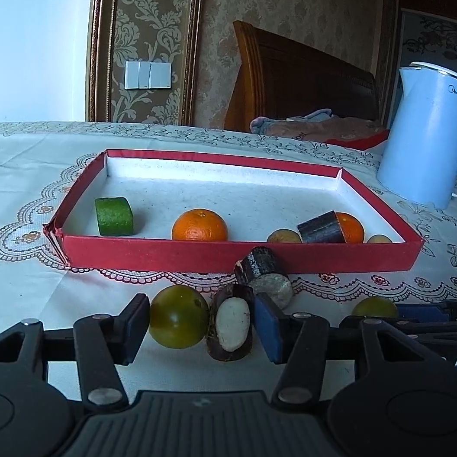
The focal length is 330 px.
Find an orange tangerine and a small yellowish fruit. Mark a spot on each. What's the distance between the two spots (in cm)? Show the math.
Orange tangerine: pixel (200, 226), depth ≈ 24.2 cm
Small yellowish fruit: pixel (283, 236), depth ≈ 25.4 cm
Difference in the image plane ≈ 6.7 cm
Depth difference = 25.4 - 24.2 = 1.2 cm
Distance = √(difference in the image plane² + depth difference²) = √(6.7² + 1.2²) = 6.8 cm
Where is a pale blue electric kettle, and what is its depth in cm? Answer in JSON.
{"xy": [429, 139], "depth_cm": 41.2}
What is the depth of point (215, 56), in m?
1.19
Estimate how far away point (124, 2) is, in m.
0.79
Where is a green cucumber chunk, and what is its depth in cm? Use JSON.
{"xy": [114, 217], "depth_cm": 25.8}
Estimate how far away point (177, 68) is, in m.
1.03
